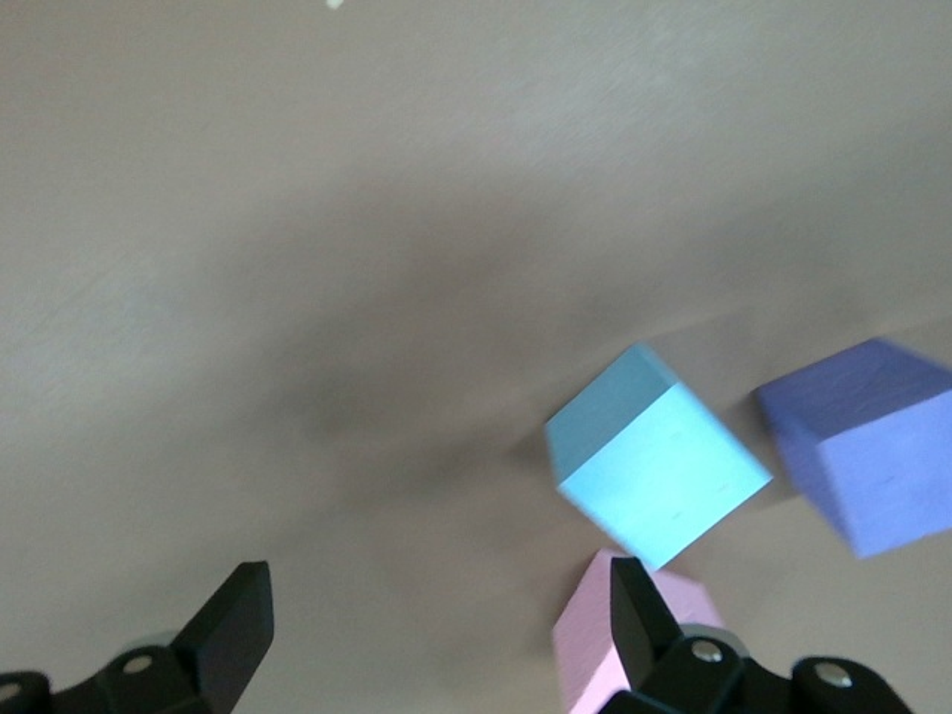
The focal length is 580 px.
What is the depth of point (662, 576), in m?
0.303
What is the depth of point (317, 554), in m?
0.309
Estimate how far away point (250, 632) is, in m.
0.135
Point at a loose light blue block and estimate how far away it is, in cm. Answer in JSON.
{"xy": [655, 457], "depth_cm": 22.5}
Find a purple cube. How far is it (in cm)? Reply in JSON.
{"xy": [872, 445], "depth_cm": 21.8}
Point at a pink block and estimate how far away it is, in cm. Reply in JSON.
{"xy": [589, 646], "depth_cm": 27.1}
